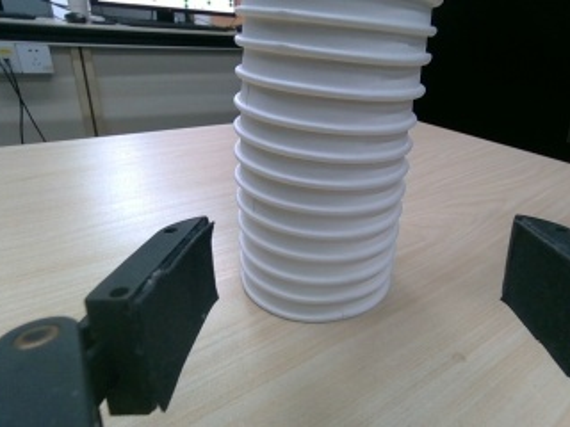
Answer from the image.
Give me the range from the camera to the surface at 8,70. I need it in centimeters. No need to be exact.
124
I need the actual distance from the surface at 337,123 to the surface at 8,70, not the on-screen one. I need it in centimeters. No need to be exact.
144
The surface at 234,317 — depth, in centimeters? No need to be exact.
20
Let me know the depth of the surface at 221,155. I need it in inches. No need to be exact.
17
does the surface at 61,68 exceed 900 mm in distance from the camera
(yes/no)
Yes
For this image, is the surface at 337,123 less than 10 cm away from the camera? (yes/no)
No
